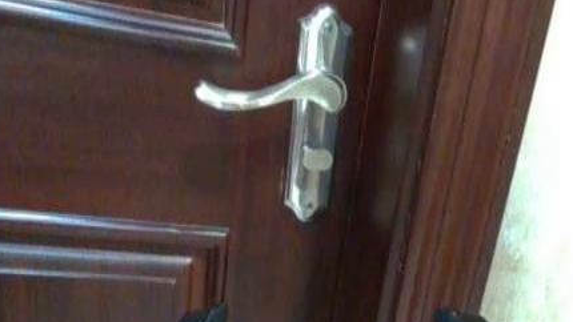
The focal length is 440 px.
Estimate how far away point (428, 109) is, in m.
0.329
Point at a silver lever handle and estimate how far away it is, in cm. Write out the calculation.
Pixel: (320, 87)
Endpoints: (195, 90), (345, 92)
Apparent size = √((345 − 195)² + (92 − 90)²) = 150 px
Real size ≈ 12.8 cm
Depth = focal length × real size ÷ apparent size = 440 × 12.8 ÷ 150 = 37.5 cm
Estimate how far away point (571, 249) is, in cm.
41.1
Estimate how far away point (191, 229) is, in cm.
44.1
